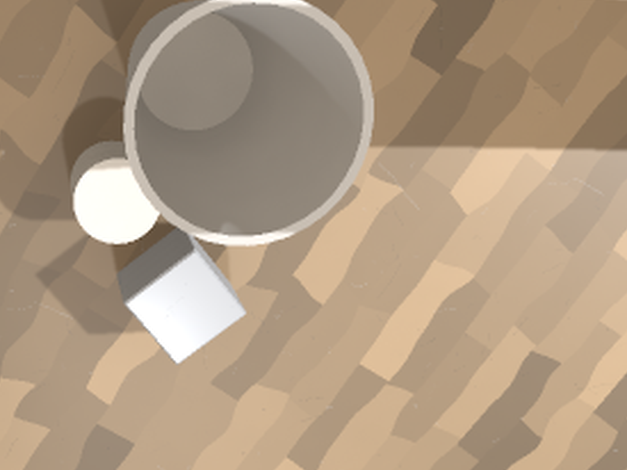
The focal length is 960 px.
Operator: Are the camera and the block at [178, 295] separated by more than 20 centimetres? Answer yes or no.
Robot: Yes.
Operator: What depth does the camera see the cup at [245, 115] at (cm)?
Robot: 37.4 centimetres.
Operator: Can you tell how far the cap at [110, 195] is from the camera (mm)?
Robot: 352 millimetres.
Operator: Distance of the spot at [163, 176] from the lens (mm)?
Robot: 305 millimetres.
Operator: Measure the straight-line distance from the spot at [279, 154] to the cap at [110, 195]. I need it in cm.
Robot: 6.6 centimetres.
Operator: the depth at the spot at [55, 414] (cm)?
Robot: 40.5 centimetres.
